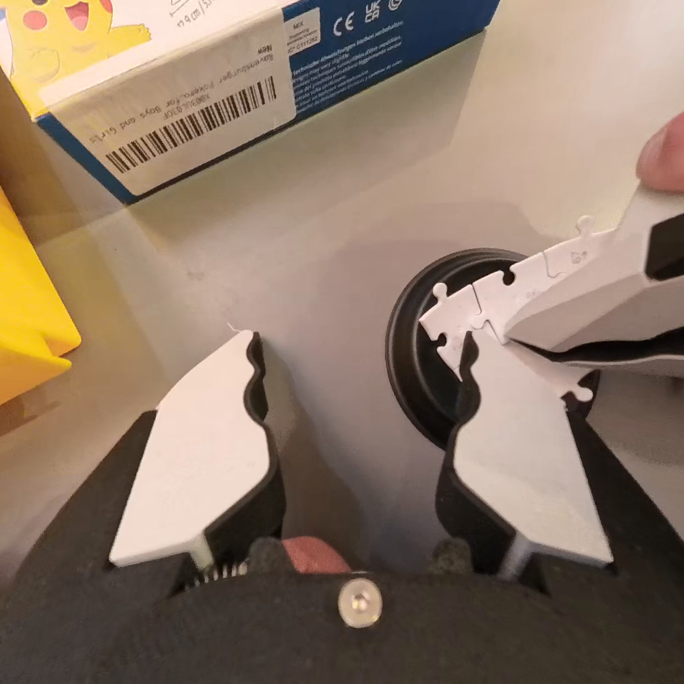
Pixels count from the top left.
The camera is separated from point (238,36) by 0.120 m.
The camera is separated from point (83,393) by 0.142 m.
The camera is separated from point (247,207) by 0.158 m.
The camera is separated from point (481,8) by 0.163 m.
